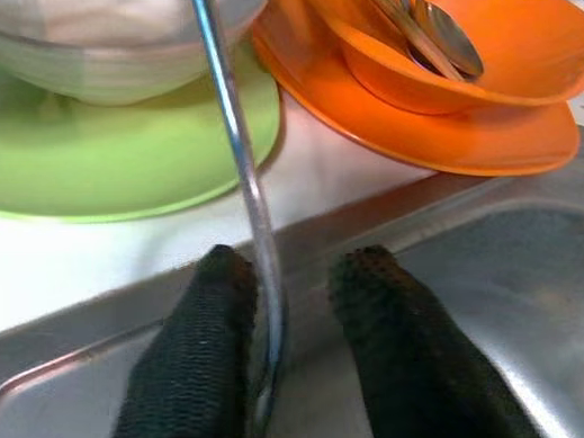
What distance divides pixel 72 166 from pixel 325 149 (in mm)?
134

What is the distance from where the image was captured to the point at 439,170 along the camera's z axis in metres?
0.269

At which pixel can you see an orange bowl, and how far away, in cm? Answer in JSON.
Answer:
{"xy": [530, 44], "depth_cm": 30.3}

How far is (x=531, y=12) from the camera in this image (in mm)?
307

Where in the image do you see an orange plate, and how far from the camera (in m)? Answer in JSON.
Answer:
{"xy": [440, 134], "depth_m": 0.279}

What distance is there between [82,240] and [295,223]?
0.326ft

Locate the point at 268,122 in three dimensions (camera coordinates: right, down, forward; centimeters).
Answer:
(-1.3, -5.1, 24.0)

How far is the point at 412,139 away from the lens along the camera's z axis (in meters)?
0.272

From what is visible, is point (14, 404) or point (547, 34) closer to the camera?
point (14, 404)

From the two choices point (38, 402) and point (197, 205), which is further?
point (197, 205)

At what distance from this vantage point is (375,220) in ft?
0.790

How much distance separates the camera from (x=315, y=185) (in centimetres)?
24.4

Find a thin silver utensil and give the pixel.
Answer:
[239,134]

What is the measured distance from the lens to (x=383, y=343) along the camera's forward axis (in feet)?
0.244

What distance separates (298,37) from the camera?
0.284 metres

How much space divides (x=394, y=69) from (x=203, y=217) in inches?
4.71

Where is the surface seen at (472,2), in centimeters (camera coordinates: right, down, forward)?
(12.5, -15.1, 32.4)

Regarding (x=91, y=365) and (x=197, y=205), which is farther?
(x=197, y=205)

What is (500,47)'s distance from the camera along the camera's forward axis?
312mm

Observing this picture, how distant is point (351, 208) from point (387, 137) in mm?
54
